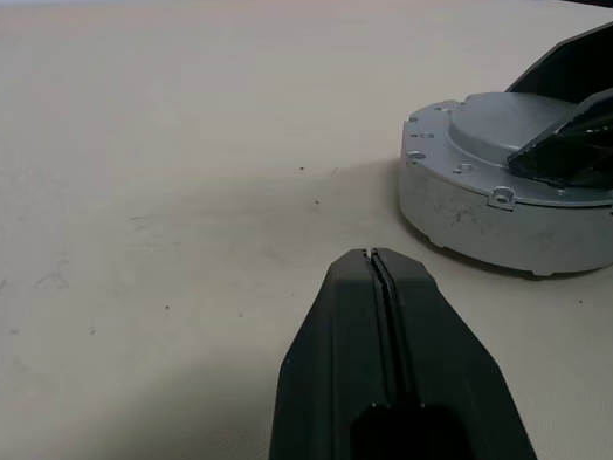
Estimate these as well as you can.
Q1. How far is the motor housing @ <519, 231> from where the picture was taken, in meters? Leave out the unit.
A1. 0.145

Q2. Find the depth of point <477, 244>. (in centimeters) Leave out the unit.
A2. 15.4

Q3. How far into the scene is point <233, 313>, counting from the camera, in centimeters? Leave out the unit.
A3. 13.6

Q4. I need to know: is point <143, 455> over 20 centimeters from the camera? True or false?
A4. False.

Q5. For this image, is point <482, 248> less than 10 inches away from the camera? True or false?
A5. True.

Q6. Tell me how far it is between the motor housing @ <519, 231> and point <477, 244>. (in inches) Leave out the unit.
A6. 0.6

